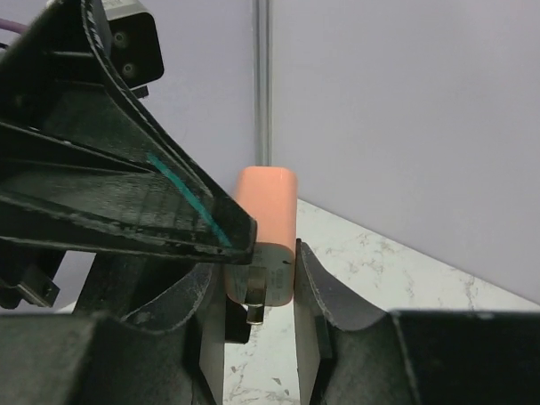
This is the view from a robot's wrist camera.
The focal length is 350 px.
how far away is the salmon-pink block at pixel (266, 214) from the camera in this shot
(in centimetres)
12.8
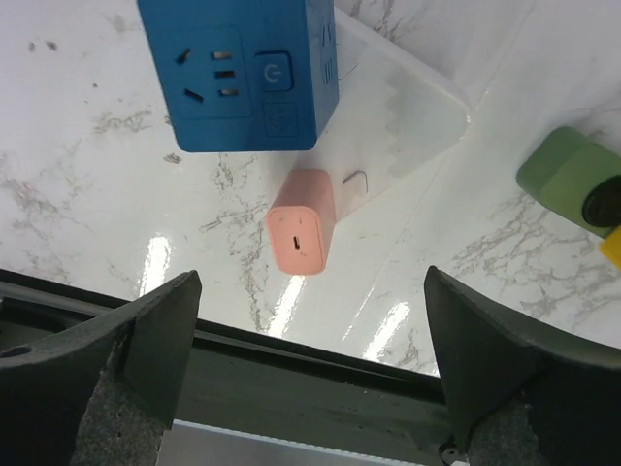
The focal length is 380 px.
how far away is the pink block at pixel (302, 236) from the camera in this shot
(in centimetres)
18.9
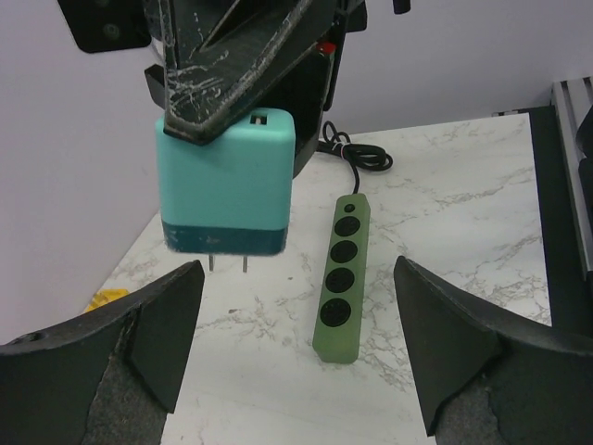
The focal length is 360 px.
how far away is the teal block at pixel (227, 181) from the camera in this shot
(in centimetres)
10.4
